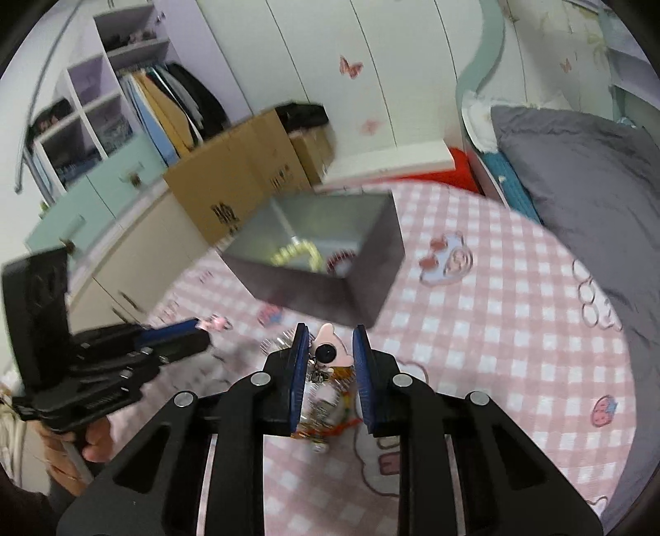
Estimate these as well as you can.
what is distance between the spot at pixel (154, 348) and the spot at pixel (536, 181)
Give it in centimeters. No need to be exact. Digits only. 89
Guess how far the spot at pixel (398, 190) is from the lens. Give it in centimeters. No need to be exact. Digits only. 31
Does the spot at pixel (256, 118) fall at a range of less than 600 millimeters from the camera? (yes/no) no
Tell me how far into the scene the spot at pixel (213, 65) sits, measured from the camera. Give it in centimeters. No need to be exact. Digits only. 97
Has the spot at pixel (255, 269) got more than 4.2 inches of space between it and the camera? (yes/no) yes
